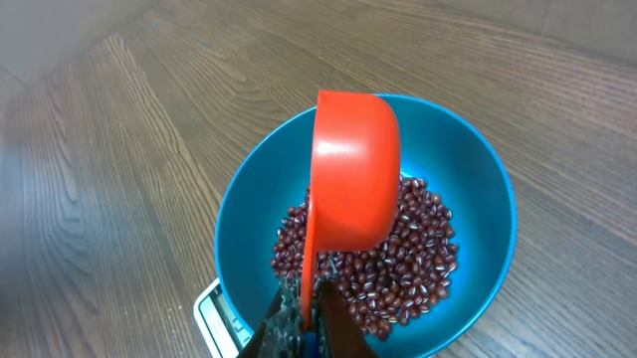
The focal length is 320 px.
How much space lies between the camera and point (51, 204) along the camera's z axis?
0.448 meters

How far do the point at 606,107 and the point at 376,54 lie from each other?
0.239m

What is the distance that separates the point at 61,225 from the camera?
41.6cm

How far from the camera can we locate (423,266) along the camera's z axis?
0.203 metres

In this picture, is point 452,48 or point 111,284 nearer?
point 111,284

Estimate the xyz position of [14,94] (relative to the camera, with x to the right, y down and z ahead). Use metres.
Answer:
(-0.675, -0.185, 0.718)

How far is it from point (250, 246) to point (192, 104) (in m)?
0.326

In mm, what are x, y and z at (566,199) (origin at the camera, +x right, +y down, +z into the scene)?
(192, 17, 244)

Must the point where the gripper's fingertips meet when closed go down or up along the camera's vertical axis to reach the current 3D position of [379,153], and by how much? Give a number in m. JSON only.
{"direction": "up", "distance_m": 0.042}

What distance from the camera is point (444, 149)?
0.688ft

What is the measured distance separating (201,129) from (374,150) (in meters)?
0.379

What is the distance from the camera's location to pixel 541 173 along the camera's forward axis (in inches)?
10.28

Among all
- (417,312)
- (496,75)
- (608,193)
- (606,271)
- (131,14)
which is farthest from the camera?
(131,14)

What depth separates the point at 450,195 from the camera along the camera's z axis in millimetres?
221

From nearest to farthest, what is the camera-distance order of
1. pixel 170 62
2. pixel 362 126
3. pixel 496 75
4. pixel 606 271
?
pixel 362 126
pixel 606 271
pixel 496 75
pixel 170 62

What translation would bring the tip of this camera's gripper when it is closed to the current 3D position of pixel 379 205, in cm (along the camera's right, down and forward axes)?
(2.0, -2.6, 0.6)

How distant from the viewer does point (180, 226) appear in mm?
350

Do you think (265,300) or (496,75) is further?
(496,75)

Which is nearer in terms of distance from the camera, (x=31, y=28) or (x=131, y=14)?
(x=31, y=28)

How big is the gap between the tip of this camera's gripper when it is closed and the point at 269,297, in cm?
12.3

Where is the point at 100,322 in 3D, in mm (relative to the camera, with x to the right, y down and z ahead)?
(-212, 143, 314)

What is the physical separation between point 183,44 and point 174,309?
0.490 meters

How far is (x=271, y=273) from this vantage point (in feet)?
0.731

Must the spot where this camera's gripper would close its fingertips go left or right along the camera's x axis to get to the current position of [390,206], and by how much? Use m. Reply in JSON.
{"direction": "right", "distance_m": 0.024}

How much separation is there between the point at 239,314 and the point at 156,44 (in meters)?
0.636

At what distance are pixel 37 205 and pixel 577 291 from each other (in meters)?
0.622

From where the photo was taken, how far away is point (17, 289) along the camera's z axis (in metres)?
0.376
